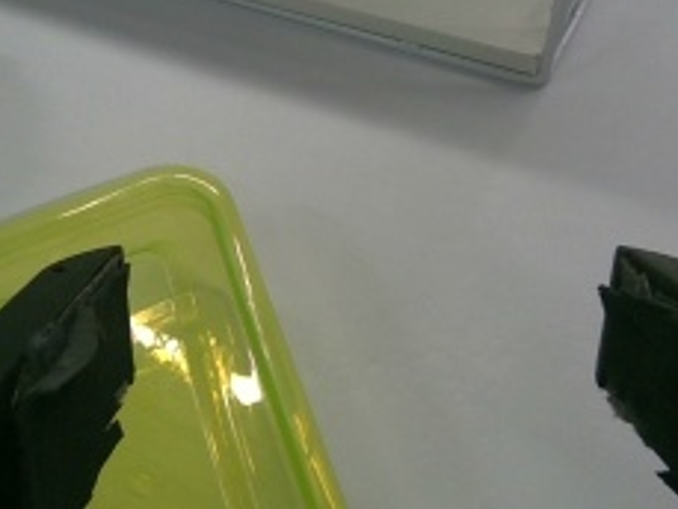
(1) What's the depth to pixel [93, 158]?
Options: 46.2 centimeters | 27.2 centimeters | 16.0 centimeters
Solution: 27.2 centimeters
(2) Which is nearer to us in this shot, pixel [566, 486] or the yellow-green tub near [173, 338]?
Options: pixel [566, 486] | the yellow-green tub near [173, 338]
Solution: pixel [566, 486]
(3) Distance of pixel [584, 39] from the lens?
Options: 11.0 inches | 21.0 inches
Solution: 11.0 inches
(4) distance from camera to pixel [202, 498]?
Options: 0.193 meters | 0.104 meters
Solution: 0.193 meters
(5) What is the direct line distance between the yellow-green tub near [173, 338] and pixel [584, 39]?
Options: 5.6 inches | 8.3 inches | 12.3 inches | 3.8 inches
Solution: 8.3 inches
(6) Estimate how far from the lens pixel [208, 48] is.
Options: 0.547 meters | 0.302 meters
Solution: 0.302 meters
